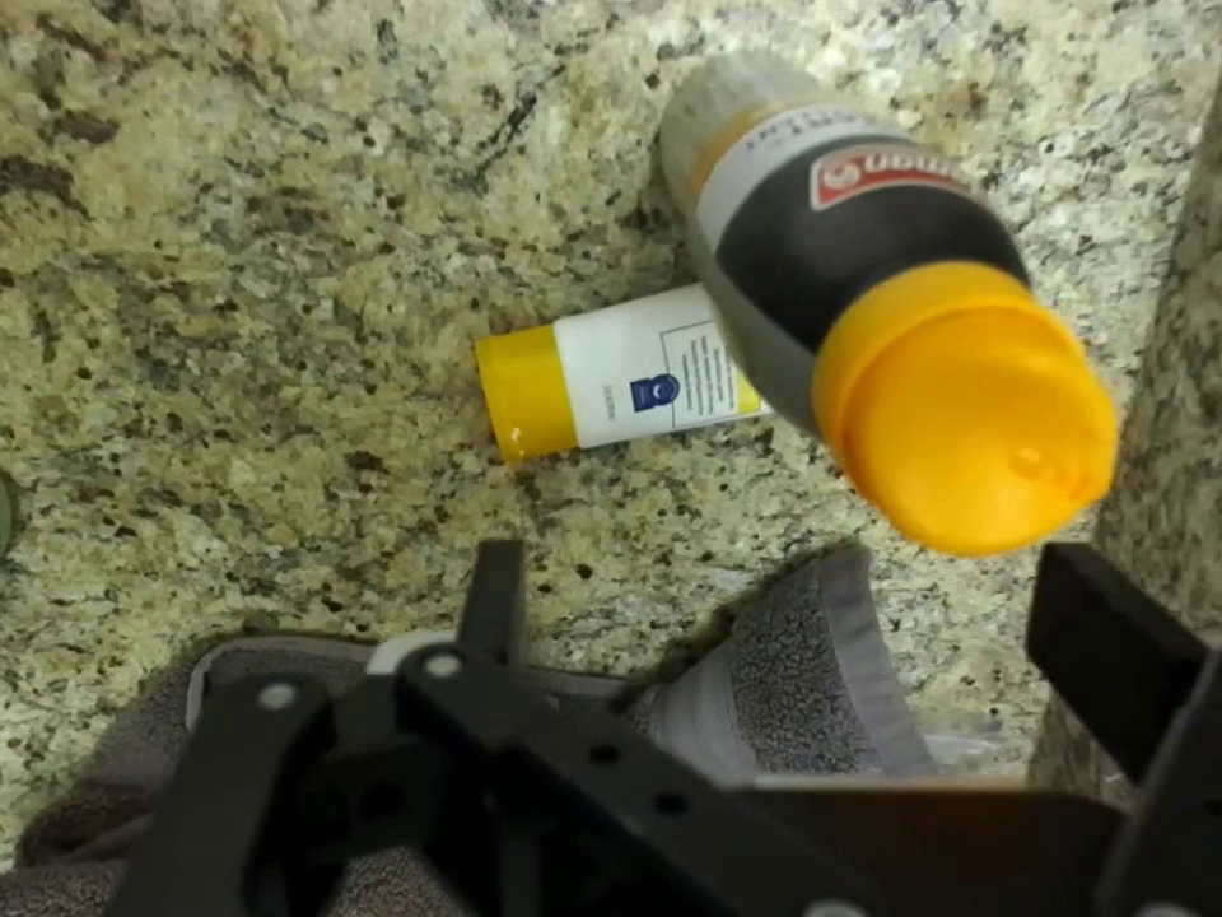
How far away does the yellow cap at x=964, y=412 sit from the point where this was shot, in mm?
Roughly 112 mm from the viewpoint.
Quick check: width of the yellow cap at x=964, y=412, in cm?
About 3.1 cm.
